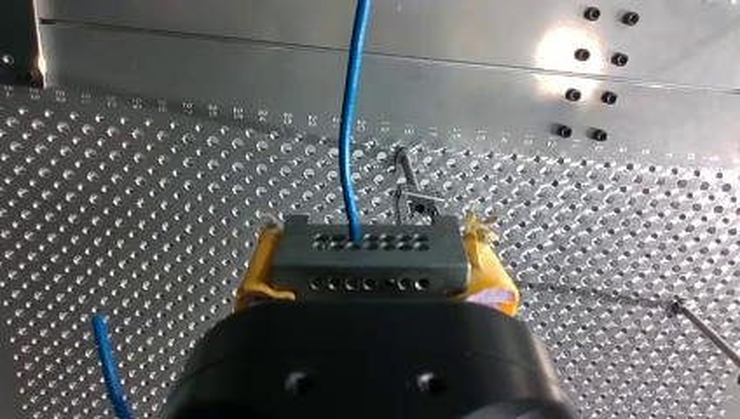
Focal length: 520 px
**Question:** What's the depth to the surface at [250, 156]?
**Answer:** 440 mm.

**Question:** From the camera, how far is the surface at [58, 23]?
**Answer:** 396 mm.

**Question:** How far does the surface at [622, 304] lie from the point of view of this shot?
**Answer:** 497 mm.

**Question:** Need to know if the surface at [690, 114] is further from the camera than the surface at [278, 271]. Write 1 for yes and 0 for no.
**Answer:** 1

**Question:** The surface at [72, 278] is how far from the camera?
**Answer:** 476 mm.

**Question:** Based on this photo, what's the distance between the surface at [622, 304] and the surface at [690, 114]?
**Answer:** 182 mm.

